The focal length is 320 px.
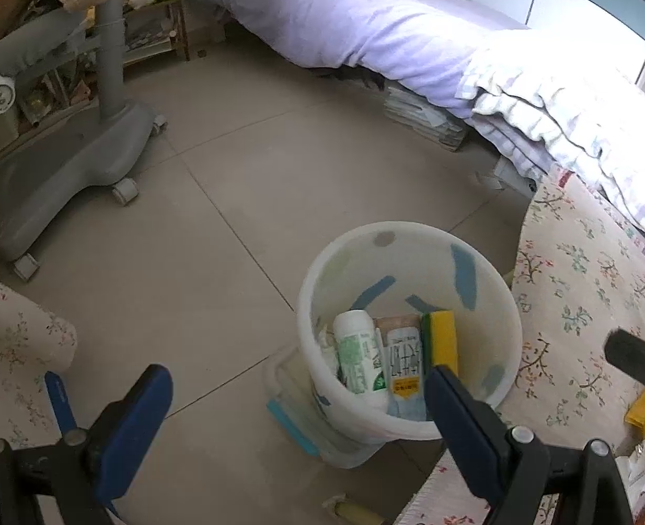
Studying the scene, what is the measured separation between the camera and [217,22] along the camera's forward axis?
118.0 centimetres

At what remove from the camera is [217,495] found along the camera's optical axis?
0.365m

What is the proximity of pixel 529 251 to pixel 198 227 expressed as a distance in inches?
23.13

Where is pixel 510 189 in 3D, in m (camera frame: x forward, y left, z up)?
(0.839, -0.573, 0.227)

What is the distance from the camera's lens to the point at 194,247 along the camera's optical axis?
0.604 meters

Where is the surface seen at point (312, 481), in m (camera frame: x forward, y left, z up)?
(0.396, 0.009, -0.321)

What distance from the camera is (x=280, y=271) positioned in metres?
0.596

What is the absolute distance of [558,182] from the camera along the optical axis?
0.348 meters

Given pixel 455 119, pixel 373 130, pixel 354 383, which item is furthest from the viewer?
pixel 373 130

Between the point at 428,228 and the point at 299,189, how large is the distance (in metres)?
0.480

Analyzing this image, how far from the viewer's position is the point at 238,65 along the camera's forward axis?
1118 mm

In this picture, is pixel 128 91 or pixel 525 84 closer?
pixel 525 84

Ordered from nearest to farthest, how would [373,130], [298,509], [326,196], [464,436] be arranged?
[464,436], [298,509], [326,196], [373,130]

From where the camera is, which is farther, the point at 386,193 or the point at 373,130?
the point at 373,130

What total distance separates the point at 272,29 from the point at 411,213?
76.4 cm

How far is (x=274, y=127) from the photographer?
33.61 inches

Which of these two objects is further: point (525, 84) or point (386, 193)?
point (386, 193)

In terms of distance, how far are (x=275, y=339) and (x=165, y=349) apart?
7.49 inches

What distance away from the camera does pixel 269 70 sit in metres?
1.090

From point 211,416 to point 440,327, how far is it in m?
0.364

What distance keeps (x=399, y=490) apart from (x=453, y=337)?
296mm

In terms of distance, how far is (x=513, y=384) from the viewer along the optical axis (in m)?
0.199

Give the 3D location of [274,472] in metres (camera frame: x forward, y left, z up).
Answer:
(0.398, 0.066, -0.310)
